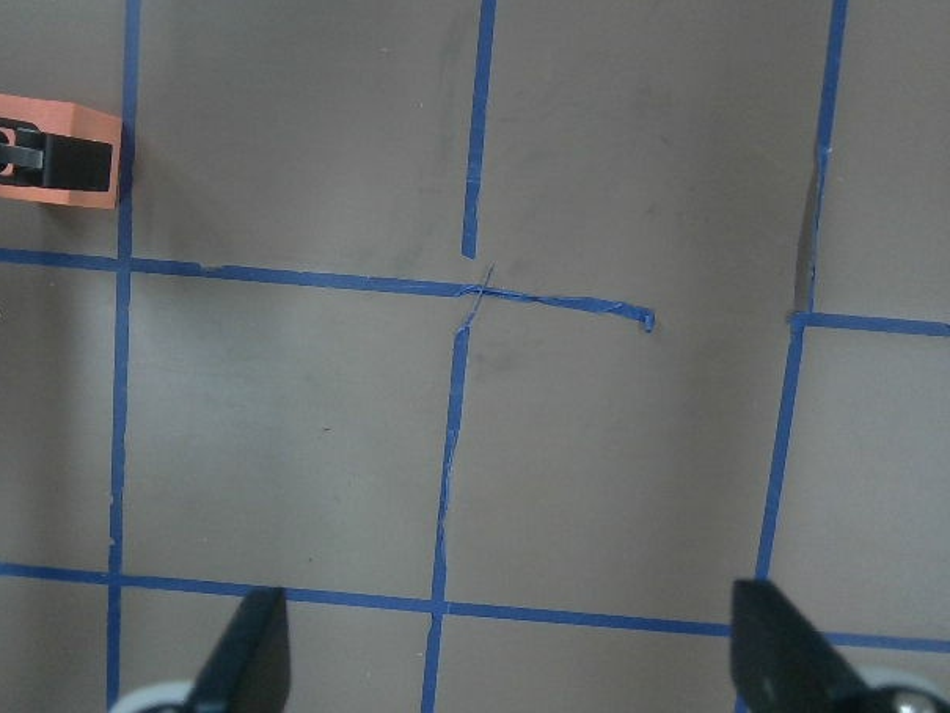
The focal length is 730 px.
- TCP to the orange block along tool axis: 304 millimetres
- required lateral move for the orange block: Left
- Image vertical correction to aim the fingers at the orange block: Up
